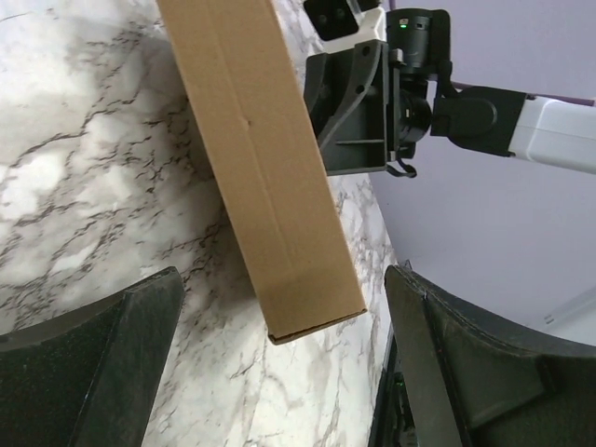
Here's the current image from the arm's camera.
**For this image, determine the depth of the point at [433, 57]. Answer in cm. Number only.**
34.7

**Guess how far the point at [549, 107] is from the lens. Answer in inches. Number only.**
12.5

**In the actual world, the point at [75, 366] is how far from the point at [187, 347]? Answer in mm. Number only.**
115

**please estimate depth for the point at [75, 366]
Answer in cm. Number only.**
7.7

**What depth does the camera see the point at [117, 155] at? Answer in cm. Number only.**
17.5

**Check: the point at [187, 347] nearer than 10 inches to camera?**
Yes.

